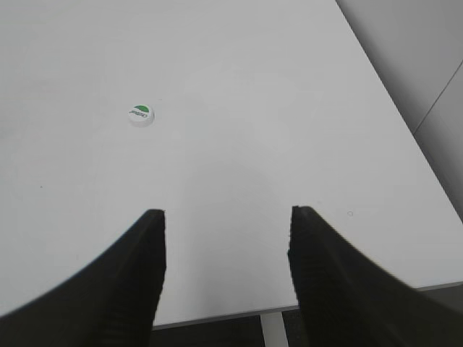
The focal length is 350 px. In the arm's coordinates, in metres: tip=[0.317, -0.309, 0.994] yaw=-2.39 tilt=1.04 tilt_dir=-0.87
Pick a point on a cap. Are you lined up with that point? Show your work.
Cap: at (140, 114)
Spot straight below the gripper: (204, 341)
Gap right in the image ≈ -0.086 m
Gap up in the image ≈ 0.253 m
Image right, in the arm's axes = (cos(yaw), sin(yaw)) = (cos(-2.39), sin(-2.39)) = (-0.731, -0.683)
Image up, in the arm's axes = (-sin(yaw), cos(yaw)) = (0.683, -0.731)
Move = gap right × image right + gap up × image up = -0.086 × (-0.731, -0.683) + 0.253 × (0.683, -0.731) = (0.236, -0.126) m
Goal = tip + move = (0.317, -0.309) + (0.236, -0.126) = (0.553, -0.435) m
Distance to move = √(0.236² + (-0.126)²) = 0.268 m
Lined up (within 0.02 m)? 0.268 ≥ 0.02, so no
